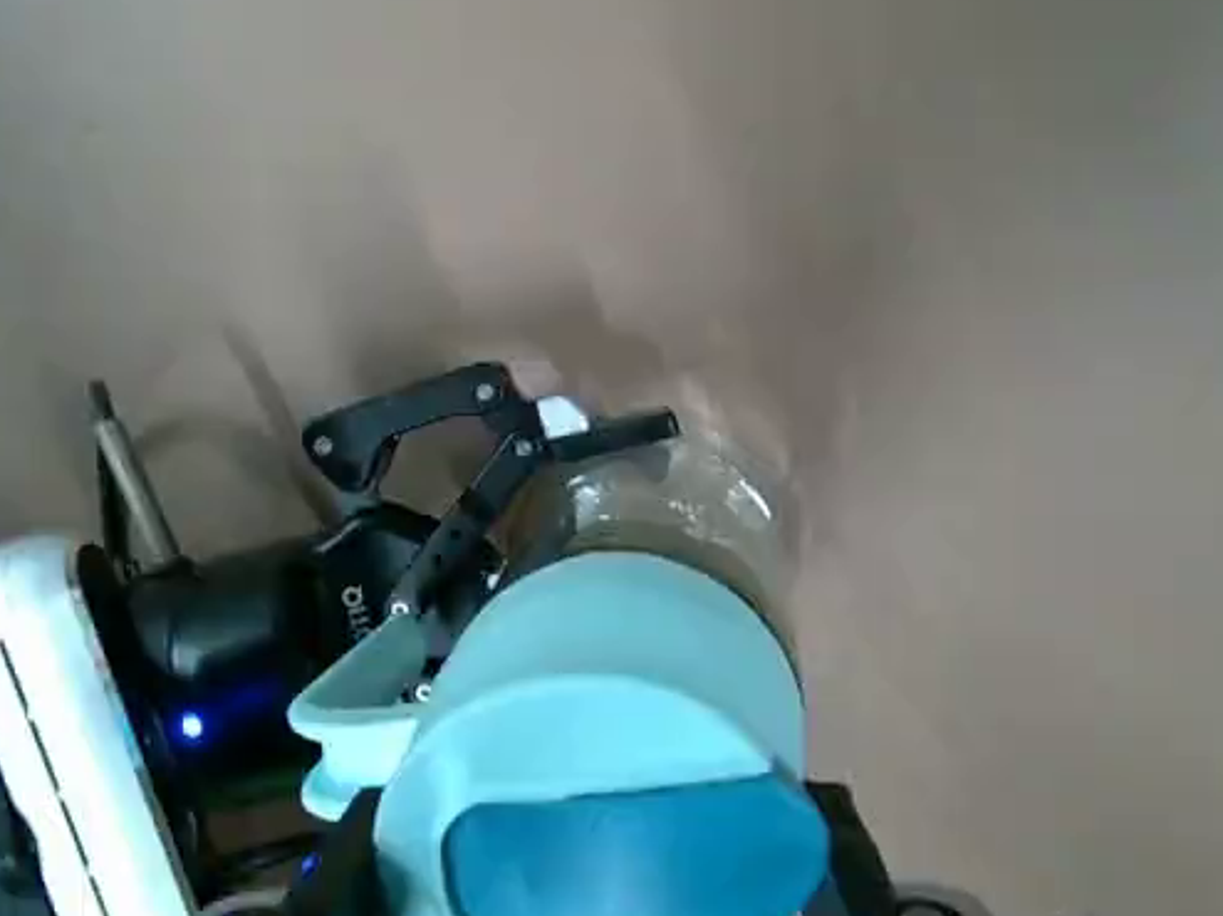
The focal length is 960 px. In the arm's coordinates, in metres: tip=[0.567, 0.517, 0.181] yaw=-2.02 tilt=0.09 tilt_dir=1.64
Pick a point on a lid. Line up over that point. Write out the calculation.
Lid: pixel (607, 696)
Where the gripper would land: (609, 815)
Gap right in the picture ≈ 0.004 m
Gap up in the picture ≈ 0.032 m
Picture right, in the arm's axes = (cos(yaw), sin(yaw)) = (cos(-2.02), sin(-2.02)) = (-0.434, -0.901)
Picture up, in the arm's axes = (-sin(yaw), cos(yaw)) = (0.901, -0.434)
Move = gap right × picture right + gap up × picture up = 0.004 × (-0.434, -0.901) + 0.032 × (0.901, -0.434) = (0.027, -0.017) m
Goal = tip + move = (0.567, 0.517) + (0.027, -0.017) = (0.594, 0.500) m
Length of the move = √(0.027² + (-0.017)²) = 0.032 m
Lined up before moving (within 0.02 m)? 0.032 ≥ 0.02, so no
